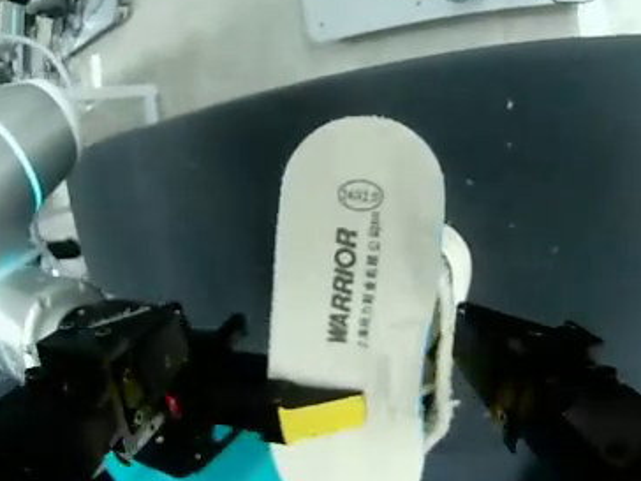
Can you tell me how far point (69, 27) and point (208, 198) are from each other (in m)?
2.029

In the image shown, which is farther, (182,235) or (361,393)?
(182,235)

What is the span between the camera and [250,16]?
106.5cm

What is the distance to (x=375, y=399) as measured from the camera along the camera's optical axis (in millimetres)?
161

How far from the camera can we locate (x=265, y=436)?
0.525 feet

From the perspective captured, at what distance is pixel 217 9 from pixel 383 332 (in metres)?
1.351

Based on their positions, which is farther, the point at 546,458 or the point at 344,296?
the point at 344,296

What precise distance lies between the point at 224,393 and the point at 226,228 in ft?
0.779

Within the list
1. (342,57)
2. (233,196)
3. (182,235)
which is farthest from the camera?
(342,57)

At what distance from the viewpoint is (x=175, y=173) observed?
39.7cm

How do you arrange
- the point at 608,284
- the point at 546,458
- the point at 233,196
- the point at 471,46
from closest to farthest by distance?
1. the point at 546,458
2. the point at 608,284
3. the point at 233,196
4. the point at 471,46

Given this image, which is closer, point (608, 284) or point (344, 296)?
point (344, 296)

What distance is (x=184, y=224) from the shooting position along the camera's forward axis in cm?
41.6

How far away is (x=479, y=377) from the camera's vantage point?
9.4cm

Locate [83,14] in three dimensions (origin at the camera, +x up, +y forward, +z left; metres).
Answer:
(1.122, 1.387, 1.264)

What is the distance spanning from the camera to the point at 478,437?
32.6cm

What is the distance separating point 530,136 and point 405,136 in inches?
5.96

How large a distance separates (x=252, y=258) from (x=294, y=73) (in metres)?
0.863

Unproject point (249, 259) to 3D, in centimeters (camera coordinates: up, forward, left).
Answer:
(-2.1, 38.1, 7.3)

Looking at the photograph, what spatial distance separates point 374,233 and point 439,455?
13.73 inches

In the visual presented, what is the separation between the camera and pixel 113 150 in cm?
45.1

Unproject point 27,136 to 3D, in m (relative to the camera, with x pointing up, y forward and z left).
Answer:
(0.068, 0.208, 0.222)

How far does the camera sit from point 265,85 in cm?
112.0
